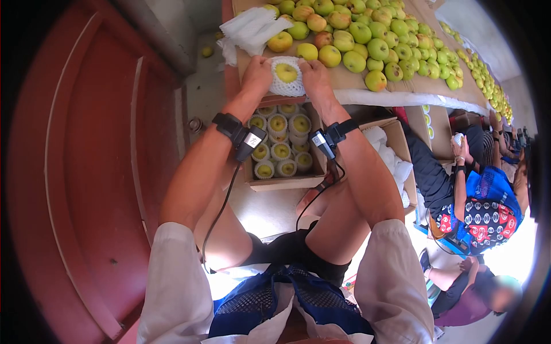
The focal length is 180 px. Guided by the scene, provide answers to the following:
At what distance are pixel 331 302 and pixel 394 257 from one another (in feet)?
0.421

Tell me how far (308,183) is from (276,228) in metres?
0.341

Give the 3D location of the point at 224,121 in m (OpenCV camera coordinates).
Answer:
(-0.081, -0.095, 0.275)

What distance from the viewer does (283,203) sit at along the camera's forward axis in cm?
81.8

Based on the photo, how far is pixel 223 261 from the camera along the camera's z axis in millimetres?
394

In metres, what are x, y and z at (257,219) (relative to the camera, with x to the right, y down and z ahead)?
(-0.078, 0.195, 0.814)

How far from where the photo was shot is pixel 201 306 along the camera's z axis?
0.182 metres

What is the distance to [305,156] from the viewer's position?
2.345 feet

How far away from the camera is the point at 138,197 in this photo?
1.338 feet

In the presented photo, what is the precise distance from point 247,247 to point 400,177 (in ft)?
2.065

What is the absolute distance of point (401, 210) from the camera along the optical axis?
253 millimetres

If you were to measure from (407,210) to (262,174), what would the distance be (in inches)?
25.96

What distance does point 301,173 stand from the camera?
710mm

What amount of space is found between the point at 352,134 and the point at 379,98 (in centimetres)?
24.5

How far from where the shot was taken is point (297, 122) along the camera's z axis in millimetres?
648

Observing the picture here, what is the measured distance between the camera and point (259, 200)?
2.689 ft

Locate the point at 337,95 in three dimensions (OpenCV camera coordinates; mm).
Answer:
(161, -209, 389)

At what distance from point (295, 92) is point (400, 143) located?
0.544 meters
